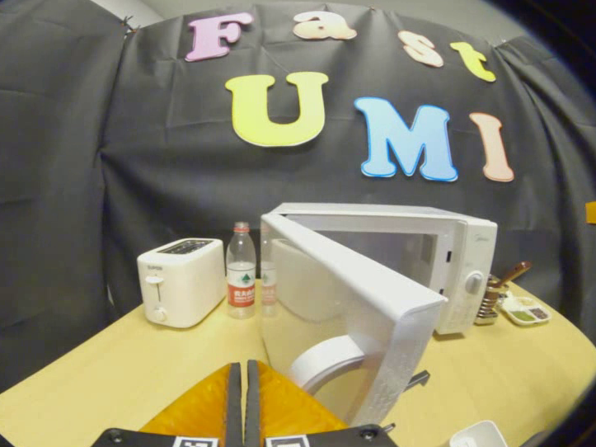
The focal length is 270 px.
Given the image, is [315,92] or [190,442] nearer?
[190,442]

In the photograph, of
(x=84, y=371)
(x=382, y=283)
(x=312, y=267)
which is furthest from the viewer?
(x=84, y=371)

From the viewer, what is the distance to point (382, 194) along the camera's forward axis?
2.754 ft

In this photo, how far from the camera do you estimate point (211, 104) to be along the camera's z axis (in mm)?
798

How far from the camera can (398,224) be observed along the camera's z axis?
1.451ft

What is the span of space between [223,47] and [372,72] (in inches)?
23.19

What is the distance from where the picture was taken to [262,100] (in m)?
0.798

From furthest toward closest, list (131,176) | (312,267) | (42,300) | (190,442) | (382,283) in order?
(131,176), (42,300), (312,267), (382,283), (190,442)

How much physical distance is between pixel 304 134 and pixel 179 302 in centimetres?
66.0

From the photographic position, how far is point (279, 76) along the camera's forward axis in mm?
810

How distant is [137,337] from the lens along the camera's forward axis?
1.391 ft

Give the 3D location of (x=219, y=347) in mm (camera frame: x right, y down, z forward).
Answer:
(-141, 270, 436)

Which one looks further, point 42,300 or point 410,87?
point 410,87

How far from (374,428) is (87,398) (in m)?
0.426

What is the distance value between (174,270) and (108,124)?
0.782 metres

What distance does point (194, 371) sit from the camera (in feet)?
1.152

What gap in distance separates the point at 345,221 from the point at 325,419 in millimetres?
379

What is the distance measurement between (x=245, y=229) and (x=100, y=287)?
643 millimetres

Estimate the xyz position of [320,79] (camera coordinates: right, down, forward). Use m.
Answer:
(0.106, -0.568, 0.797)

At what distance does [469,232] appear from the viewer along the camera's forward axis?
0.408m

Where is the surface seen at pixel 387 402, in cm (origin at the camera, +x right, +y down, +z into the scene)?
(6.4, 12.1, 12.2)

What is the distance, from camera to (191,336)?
46.3 cm

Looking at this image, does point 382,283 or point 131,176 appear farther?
point 131,176
